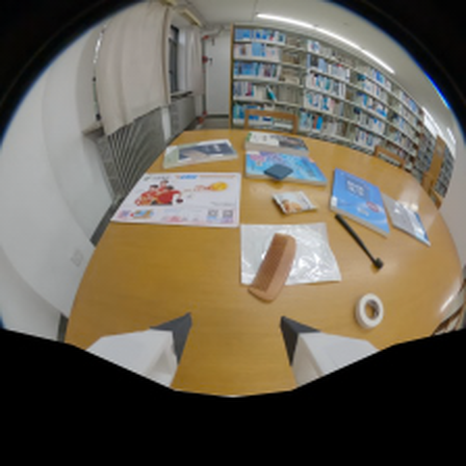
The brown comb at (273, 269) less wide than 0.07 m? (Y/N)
Y
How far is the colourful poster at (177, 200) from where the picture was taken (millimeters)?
~426 mm
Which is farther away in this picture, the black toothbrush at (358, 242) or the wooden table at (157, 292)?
The black toothbrush
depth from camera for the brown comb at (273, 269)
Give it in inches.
~11.6 in
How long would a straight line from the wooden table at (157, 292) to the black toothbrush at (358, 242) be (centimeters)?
~41.9 cm
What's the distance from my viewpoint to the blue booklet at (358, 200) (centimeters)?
~43.7 cm
